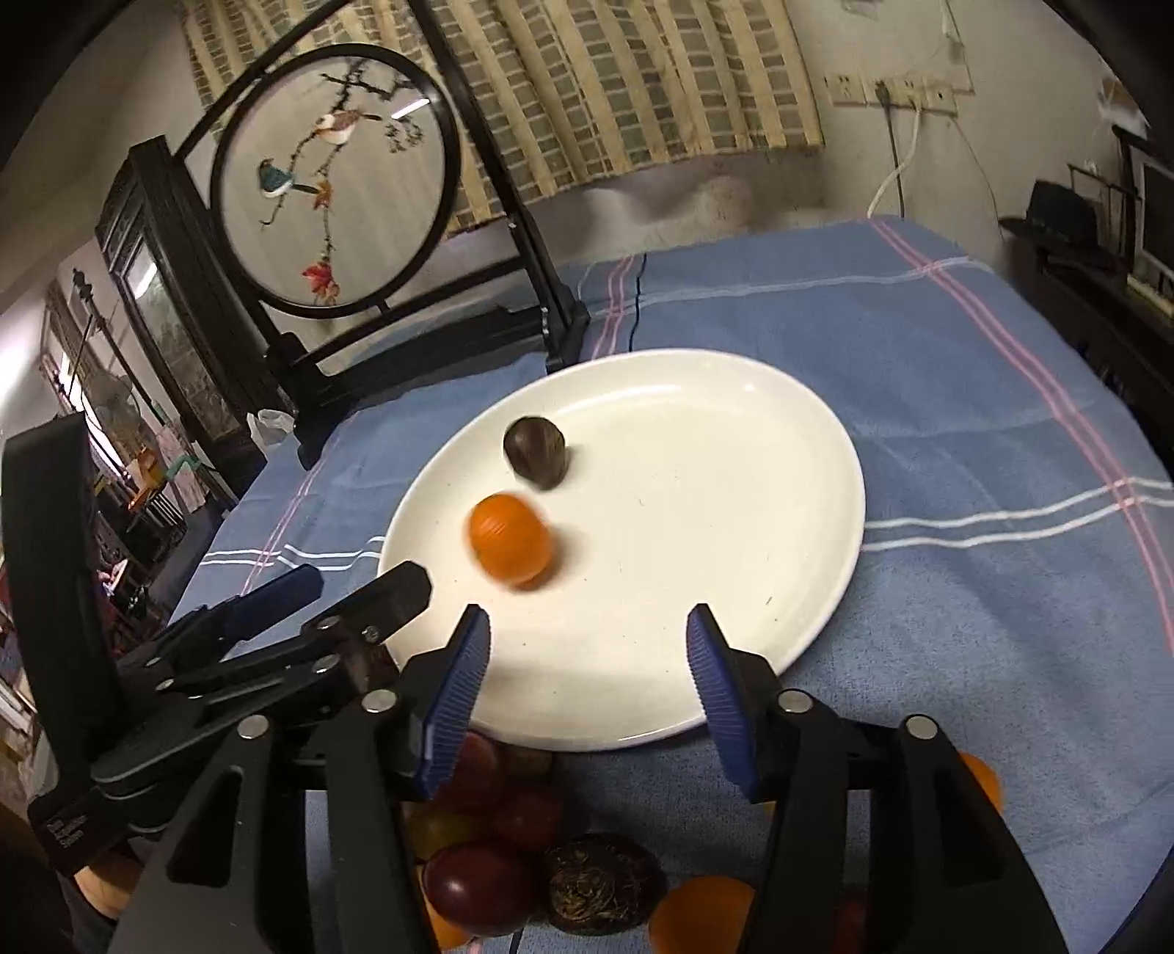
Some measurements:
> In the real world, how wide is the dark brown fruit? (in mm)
35 millimetres
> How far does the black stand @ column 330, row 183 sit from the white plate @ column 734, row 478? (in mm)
440 millimetres
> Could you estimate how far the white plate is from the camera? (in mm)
232 millimetres
